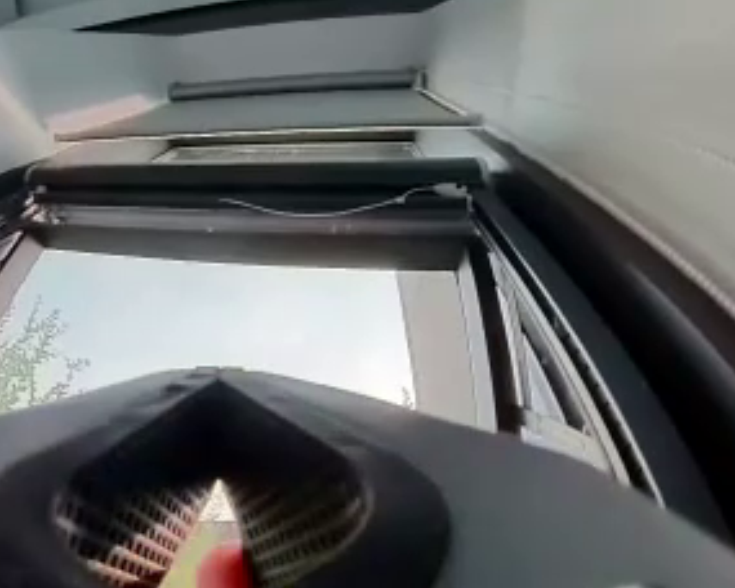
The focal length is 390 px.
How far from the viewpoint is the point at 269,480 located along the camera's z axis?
9.7cm

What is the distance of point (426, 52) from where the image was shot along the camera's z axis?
963 mm

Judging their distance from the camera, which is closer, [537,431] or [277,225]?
[537,431]

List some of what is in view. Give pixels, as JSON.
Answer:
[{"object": "thin cord", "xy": [274, 212]}]

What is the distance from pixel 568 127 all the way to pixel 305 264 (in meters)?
0.34

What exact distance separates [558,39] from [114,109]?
0.86m

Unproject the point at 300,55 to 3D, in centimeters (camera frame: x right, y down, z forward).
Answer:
(-15.2, -66.0, 96.9)

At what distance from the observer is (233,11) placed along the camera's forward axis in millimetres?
989

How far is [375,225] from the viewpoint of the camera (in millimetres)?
486

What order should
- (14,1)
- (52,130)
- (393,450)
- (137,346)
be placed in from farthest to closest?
(14,1) > (52,130) > (137,346) > (393,450)

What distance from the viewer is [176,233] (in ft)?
1.59

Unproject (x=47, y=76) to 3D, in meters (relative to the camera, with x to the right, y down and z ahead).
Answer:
(-0.547, -0.368, 0.460)

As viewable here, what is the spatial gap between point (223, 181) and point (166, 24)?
100.6 cm

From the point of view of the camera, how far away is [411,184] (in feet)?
1.59

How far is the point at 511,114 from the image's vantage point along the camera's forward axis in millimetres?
521

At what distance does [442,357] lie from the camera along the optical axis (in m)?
0.48

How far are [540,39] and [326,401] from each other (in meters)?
0.47

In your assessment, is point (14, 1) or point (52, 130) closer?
point (52, 130)
